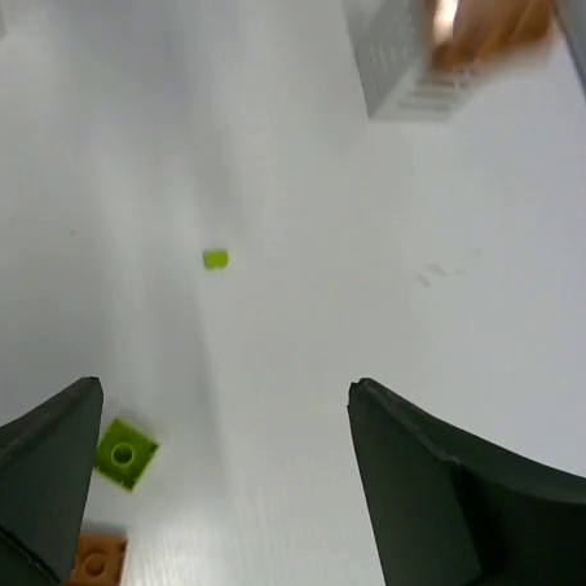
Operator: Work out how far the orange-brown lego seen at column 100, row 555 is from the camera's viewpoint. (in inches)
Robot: 11.2 inches
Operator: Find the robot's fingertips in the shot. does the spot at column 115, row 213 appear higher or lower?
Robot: Higher
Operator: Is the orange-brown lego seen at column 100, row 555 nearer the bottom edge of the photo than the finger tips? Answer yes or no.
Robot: Yes
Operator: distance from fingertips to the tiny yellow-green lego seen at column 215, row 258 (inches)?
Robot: 8.4 inches
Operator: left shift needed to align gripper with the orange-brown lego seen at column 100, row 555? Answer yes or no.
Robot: Yes
